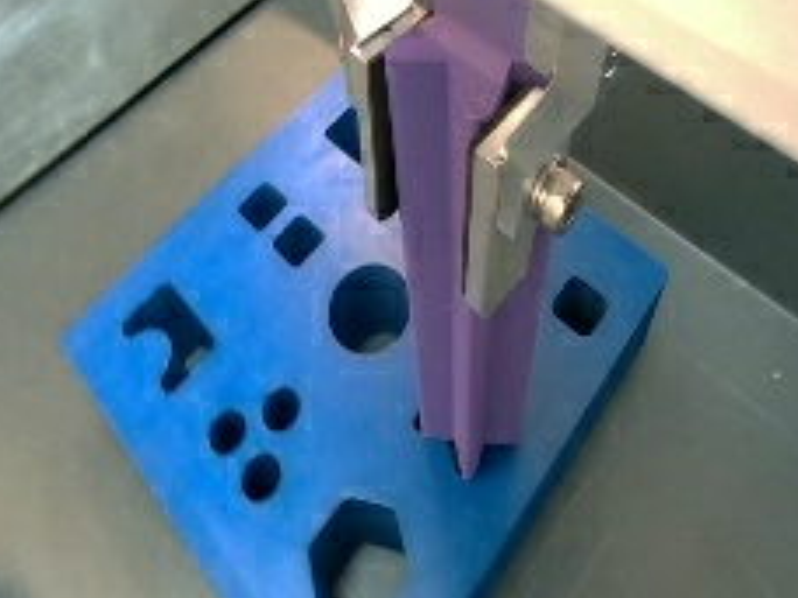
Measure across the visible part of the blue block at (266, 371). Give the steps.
True size ≈ 23.4 cm
Opposite edges: (121, 281), (522, 531)
Size in the image = sqrt((522 - 121)^2 + (531 - 281)^2) = 473 px
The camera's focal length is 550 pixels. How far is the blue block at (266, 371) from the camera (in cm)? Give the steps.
Distance from the camera = focal length * true size / size in the image = 550 * 23.4 / 473 = 27.2 cm
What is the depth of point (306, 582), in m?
0.224
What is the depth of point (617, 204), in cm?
35.7
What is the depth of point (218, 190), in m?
0.324
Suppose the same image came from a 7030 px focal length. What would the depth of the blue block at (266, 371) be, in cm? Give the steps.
Distance from the camera = focal length * true size / size in the image = 7030 * 23.4 / 473 = 347.8 cm
